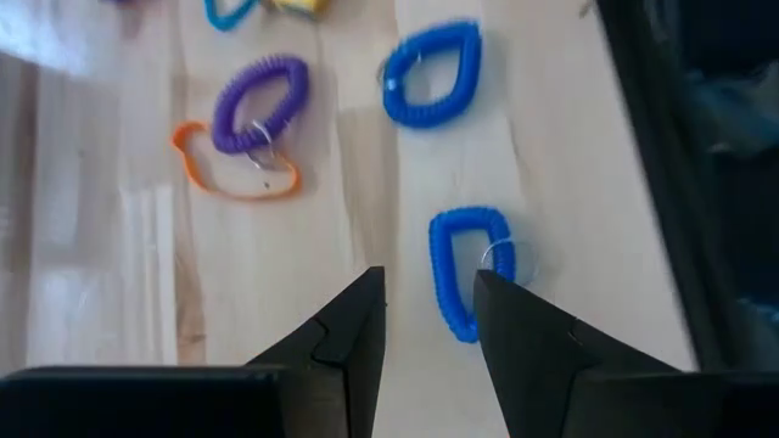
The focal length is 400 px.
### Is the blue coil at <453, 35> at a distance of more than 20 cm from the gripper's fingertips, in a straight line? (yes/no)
no

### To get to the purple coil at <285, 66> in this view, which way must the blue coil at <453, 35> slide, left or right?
left

